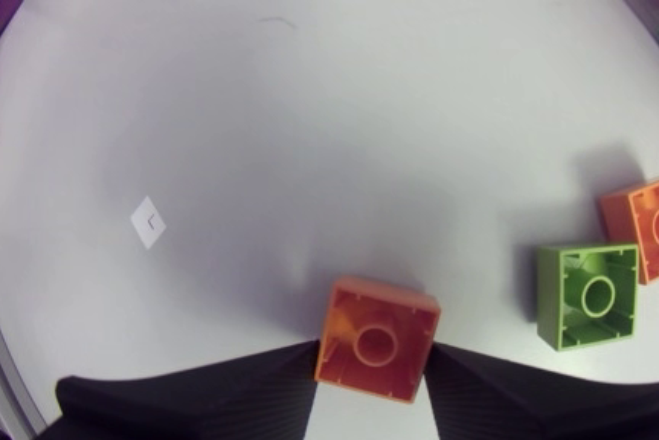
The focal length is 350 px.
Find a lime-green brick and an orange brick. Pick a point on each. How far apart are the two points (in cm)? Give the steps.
Lime-green brick: pixel (585, 274), depth ≈ 9.6 cm
Orange brick: pixel (382, 315), depth ≈ 10.3 cm
Offset in the image plane ≈ 6.5 cm
Depth offset = 10.3 - 9.6 = 0.7 cm
Straight-line distance = sqrt(offset in the image plane^2 + depth offset^2) = sqrt(6.5^2 + 0.7^2) = 6.5 cm
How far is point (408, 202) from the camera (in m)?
0.116
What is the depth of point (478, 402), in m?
0.070
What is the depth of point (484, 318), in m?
0.118
